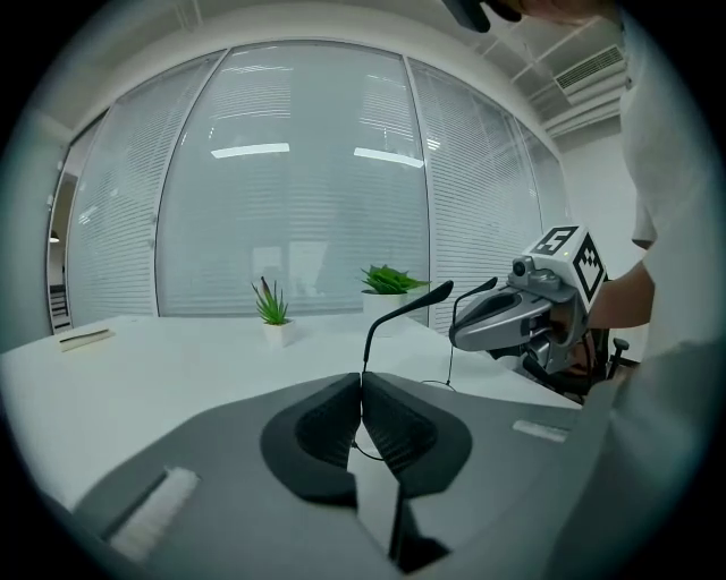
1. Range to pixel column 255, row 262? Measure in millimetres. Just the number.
512
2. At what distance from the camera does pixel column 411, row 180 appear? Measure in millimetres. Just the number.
611
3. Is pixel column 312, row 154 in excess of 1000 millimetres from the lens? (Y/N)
N
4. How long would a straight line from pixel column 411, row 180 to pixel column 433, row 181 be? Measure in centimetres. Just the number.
11.0
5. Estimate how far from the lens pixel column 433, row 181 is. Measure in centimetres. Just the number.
62.9
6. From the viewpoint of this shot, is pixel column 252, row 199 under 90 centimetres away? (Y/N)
Y
